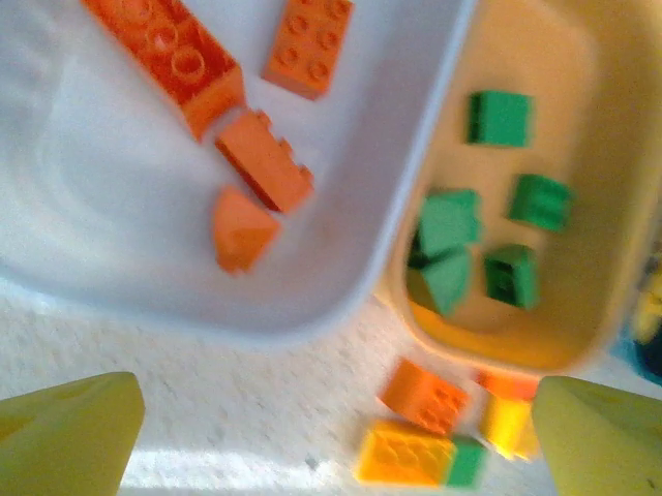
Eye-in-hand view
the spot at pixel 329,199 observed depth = 222 millimeters
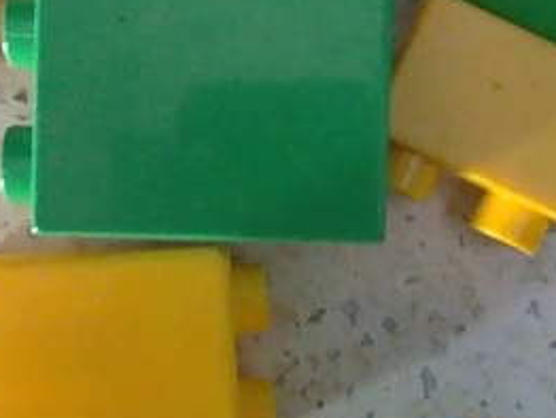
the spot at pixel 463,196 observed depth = 122 millimeters
